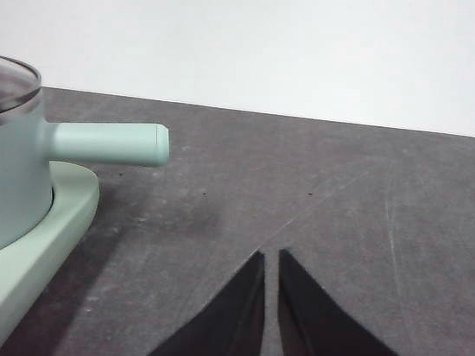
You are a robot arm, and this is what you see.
To reach the steamer at <13, 163>, the hand has to go left.
Only counting the approach direction, the steamer at <13, 163> is forward of the fingertip plane by 4.7 inches.
